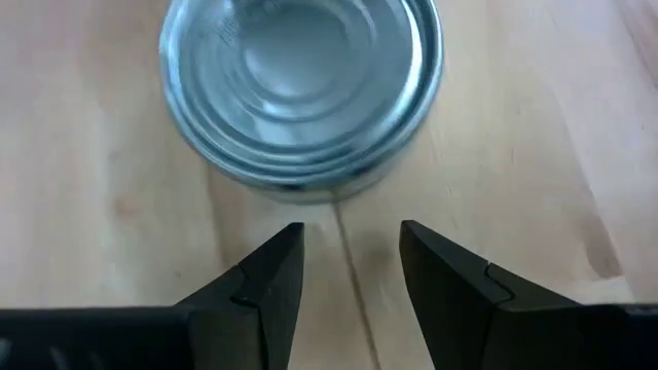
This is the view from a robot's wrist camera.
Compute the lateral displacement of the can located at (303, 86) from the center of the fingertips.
Left 17 mm.
